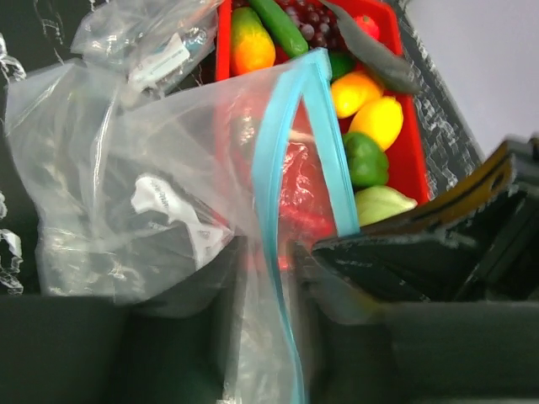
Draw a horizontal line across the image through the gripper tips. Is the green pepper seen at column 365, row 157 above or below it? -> above
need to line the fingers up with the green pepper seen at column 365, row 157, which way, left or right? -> right
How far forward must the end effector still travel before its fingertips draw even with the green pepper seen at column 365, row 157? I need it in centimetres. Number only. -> 23.5
